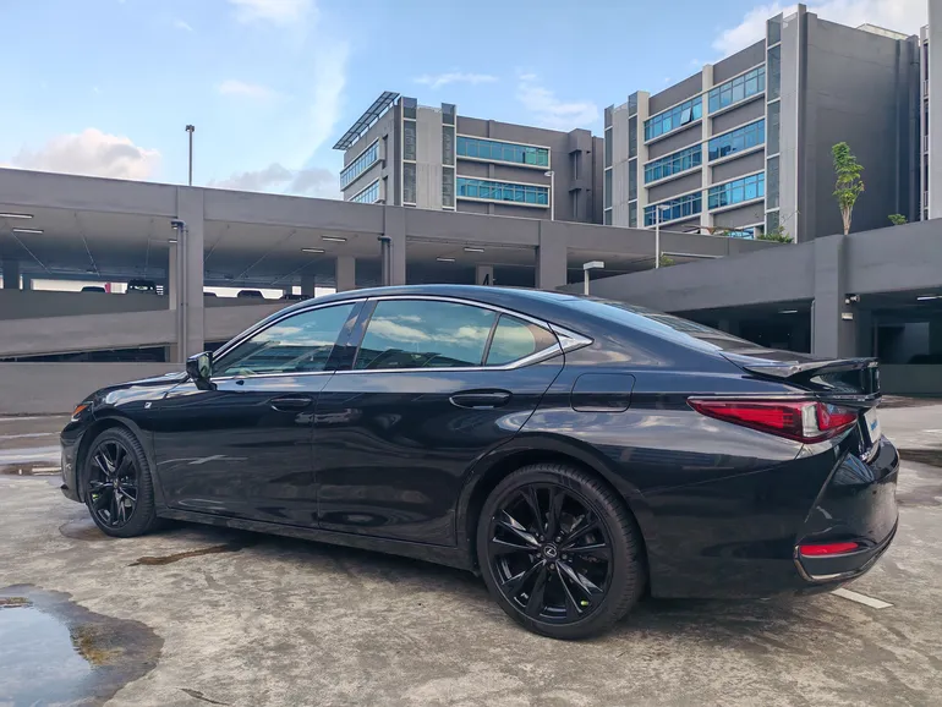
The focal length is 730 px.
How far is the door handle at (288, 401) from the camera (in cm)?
340.6
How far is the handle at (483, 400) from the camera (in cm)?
291.6
